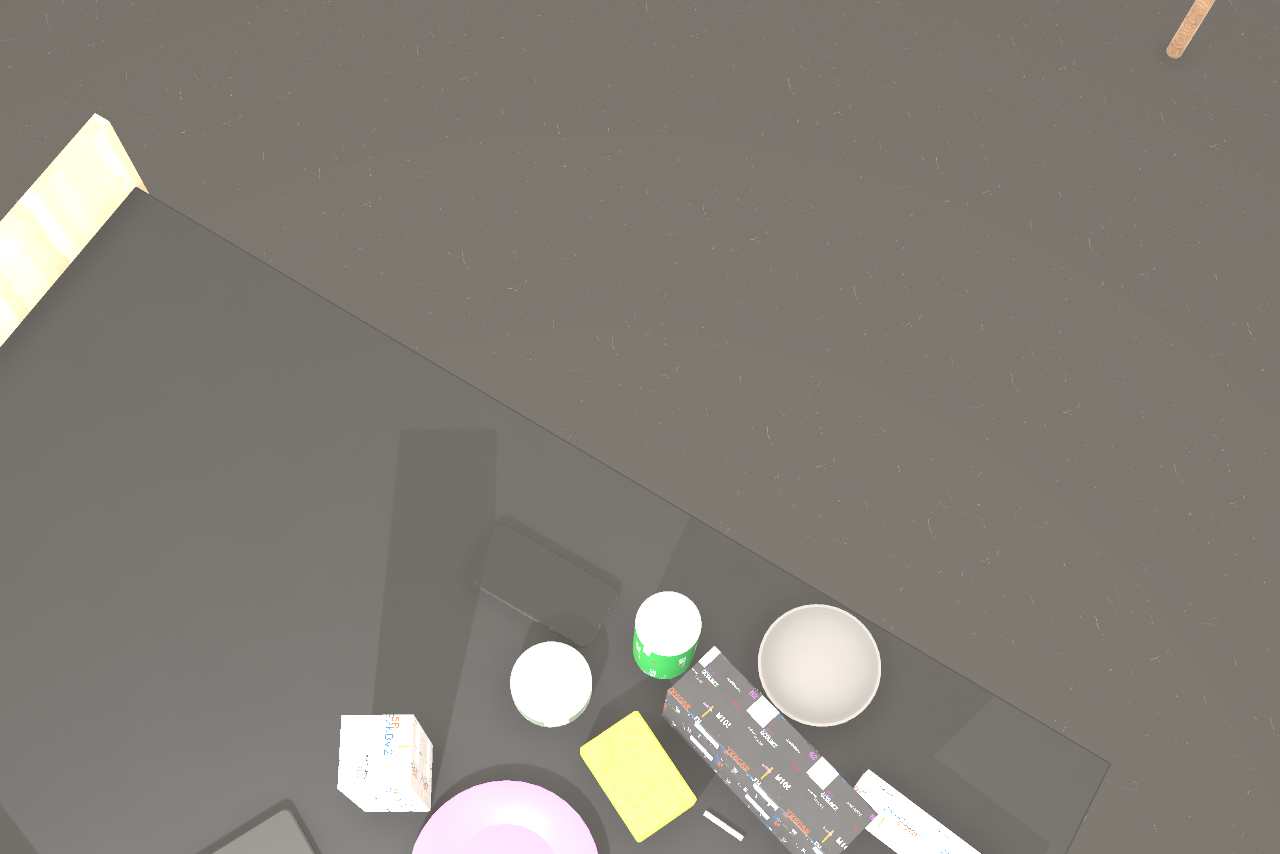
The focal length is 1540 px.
Query: Depth to the box @ [764, 759], please. Answer in a sentence.
Result: Its depth is about 146 centimetres.
Query: Depth to the bowl @ [819, 665], please. Answer in a sentence.
Result: Its depth is about 163 centimetres.
Query: Depth to the can @ [666, 634], please. Answer in a sentence.
Result: Its depth is about 152 centimetres.
